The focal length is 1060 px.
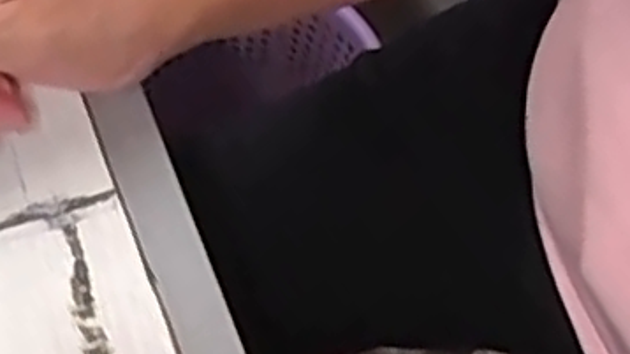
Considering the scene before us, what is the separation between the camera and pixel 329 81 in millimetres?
599

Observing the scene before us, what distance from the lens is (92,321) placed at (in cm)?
39.6

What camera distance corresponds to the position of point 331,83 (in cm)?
59.8

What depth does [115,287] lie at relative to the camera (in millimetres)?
401

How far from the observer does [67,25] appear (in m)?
0.376

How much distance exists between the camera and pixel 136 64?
416mm

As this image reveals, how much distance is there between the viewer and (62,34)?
375 millimetres

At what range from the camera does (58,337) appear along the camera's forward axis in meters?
0.391

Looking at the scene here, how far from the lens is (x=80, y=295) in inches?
15.70
